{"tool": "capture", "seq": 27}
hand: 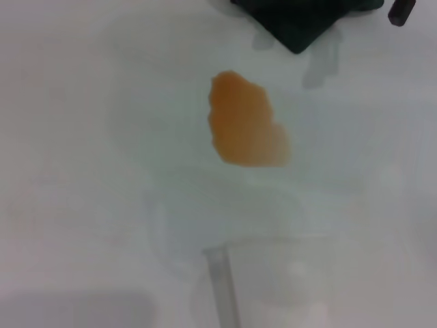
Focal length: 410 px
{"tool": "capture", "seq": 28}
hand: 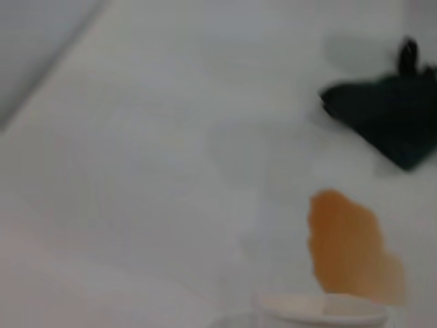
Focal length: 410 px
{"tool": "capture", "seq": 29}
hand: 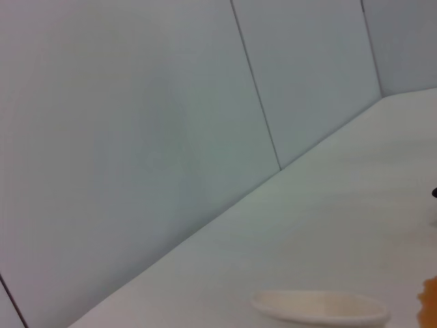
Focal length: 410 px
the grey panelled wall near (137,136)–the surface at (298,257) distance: 22 centimetres.
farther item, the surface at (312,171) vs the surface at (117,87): The surface at (312,171).
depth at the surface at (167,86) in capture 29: 50 centimetres.
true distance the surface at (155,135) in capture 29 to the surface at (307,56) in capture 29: 34 centimetres.
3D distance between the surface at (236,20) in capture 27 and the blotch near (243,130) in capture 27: 11 centimetres.
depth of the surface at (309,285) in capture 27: 30 centimetres.
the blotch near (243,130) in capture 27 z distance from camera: 34 centimetres.
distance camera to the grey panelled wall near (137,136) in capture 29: 48 centimetres.
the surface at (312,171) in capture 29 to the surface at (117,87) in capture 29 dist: 30 centimetres.
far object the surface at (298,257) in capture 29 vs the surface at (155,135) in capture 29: The surface at (155,135) in capture 29.
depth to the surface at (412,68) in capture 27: 38 centimetres.
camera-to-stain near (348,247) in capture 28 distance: 31 centimetres.
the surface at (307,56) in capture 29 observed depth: 70 centimetres.
